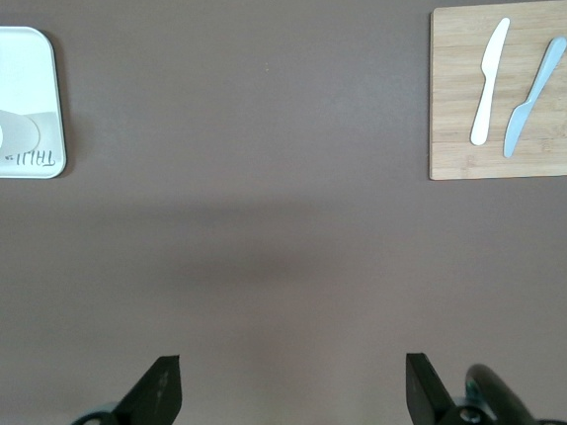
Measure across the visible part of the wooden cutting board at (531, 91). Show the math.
Real size ≈ 24.0 cm
Edges: (528, 3), (534, 175)
Size in pixels = √((534 - 528)² + (175 - 3)²) = 172 px
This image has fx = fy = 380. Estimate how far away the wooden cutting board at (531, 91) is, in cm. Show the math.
Distance = focal length × real size / size in pixels = 380 × 24.0 / 172 = 53.0 cm
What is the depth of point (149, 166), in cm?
59.5
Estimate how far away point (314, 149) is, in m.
0.582
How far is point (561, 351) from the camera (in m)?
0.631
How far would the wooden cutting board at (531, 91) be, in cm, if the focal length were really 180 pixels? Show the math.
Distance = focal length × real size / size in pixels = 180 × 24.0 / 172 = 25.1 cm
